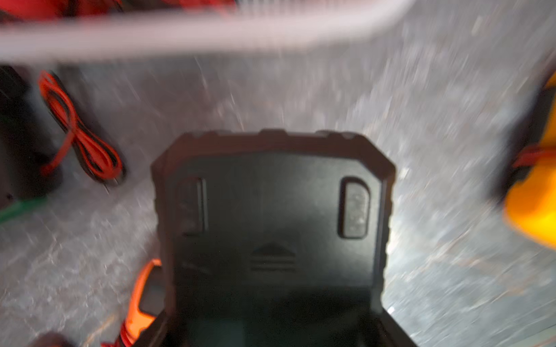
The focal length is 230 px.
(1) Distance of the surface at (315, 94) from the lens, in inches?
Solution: 8.5 in
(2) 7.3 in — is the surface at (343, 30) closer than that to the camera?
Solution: yes
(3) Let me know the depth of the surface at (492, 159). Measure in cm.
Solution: 21.7 cm
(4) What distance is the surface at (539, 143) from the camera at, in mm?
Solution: 197 mm
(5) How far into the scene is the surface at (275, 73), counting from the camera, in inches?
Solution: 8.4 in
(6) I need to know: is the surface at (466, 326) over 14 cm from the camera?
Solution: yes
